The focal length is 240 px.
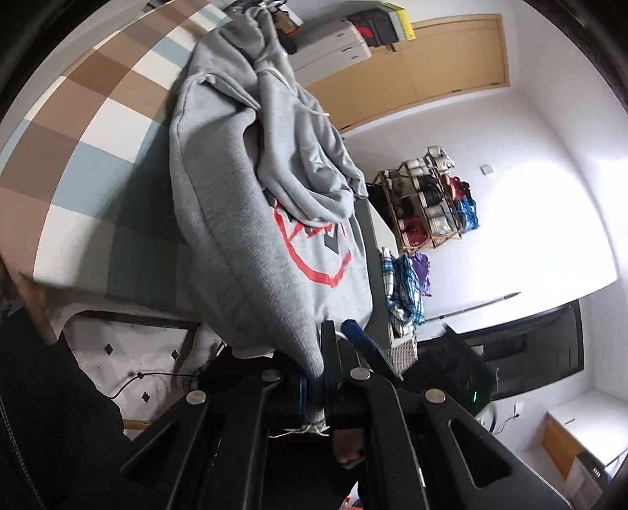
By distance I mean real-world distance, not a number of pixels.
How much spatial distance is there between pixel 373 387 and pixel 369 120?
2556mm

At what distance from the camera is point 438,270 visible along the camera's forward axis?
58.03 inches

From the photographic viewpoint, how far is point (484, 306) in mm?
1262

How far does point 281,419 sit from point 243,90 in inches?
12.40

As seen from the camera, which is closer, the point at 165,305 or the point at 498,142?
the point at 165,305

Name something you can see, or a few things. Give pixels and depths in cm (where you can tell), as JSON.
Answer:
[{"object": "grey hoodie", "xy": [251, 220]}, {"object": "checked tablecloth", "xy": [94, 130]}, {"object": "shoe rack", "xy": [428, 204], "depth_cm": 140.4}]

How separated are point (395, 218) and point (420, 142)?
0.91 metres

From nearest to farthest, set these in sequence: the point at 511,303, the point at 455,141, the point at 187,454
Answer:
1. the point at 187,454
2. the point at 511,303
3. the point at 455,141

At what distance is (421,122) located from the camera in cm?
181.5

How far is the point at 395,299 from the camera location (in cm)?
60.6

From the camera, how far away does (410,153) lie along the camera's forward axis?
1807 millimetres

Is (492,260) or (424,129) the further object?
(424,129)

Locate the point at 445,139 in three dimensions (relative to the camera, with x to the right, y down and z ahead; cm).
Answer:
(113.0, -111.9, 166.0)

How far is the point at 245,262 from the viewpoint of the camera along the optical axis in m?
0.10

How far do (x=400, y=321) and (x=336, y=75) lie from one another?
196.4cm

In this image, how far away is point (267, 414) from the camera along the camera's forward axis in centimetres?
6.8

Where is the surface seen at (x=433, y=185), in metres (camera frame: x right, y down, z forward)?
(0.775, -0.545, 1.387)

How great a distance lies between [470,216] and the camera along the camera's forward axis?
1286 millimetres
